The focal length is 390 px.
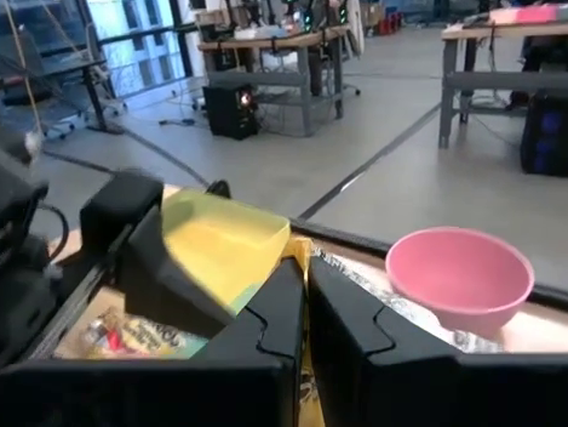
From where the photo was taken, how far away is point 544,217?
84.18 inches

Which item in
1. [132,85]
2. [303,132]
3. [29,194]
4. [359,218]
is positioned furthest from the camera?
[132,85]

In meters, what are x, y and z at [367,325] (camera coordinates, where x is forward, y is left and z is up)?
(0.068, -0.014, -0.019)

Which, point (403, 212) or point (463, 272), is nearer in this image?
point (463, 272)

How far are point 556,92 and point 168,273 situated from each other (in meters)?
2.776

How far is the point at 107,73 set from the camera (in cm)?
472.8

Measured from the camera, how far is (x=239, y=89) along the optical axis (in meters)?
3.520

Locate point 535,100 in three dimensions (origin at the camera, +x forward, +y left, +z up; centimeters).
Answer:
(232.0, -146.6, 66.0)

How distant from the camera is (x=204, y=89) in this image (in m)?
3.674

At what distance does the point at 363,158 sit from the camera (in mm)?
3052

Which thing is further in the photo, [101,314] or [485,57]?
[485,57]

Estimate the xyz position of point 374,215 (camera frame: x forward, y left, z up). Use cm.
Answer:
(233.0, -52.8, -0.9)

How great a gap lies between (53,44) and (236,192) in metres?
3.177

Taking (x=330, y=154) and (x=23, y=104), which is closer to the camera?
(x=330, y=154)

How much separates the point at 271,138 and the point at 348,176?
1097mm

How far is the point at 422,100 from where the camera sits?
4117 millimetres

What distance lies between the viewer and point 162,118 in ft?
15.232

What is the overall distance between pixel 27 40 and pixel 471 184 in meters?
4.357

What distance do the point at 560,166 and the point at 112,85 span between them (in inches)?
186.20

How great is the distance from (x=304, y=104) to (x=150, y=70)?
2.634m

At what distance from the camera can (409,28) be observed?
5974 millimetres

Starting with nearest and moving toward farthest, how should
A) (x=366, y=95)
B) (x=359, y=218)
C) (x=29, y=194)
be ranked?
(x=29, y=194) → (x=359, y=218) → (x=366, y=95)

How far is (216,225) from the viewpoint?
705 mm
